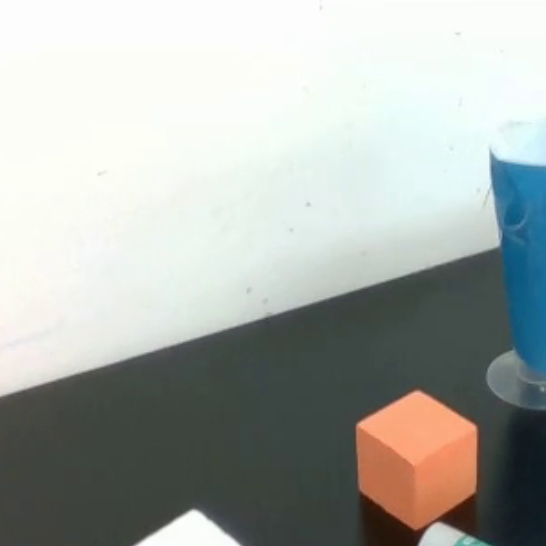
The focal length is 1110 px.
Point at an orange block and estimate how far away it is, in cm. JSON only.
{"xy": [417, 446], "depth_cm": 44.6}
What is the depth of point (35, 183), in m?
0.531
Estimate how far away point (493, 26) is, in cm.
63.1
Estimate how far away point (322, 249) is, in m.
0.636
